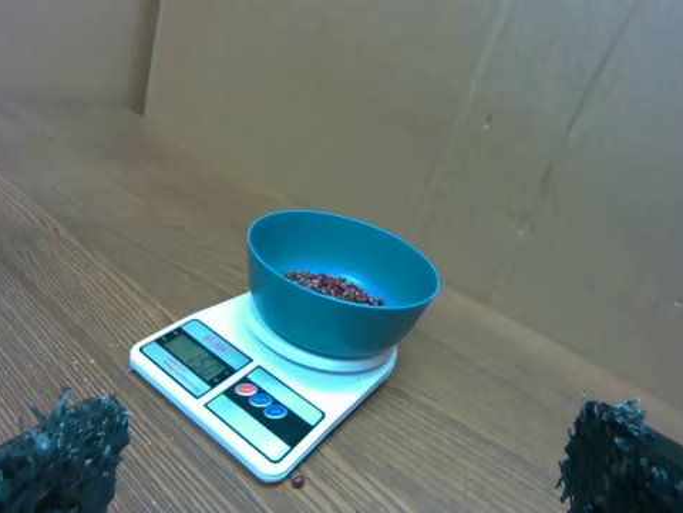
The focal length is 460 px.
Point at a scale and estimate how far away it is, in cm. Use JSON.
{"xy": [265, 392], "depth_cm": 33.9}
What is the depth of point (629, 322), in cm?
55.1
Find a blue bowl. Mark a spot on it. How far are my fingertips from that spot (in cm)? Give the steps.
Where the fingertips would meet: pixel (351, 424), depth: about 9.5 cm
Blue bowl: pixel (309, 241), depth: about 46.4 cm
Forward = object depth - fingertip depth = 46.4 - 9.5 = 36.9 cm
Right of the fingertips: about -4.2 cm
Down from the fingertips: about -4.8 cm
Straight-line distance = sqrt(forward^2 + right^2 + down^2) = sqrt(36.9^2 + (-4.2)^2 + (-4.8)^2) = 37.4 cm
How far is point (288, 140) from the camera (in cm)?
79.4
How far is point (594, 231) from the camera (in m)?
0.556
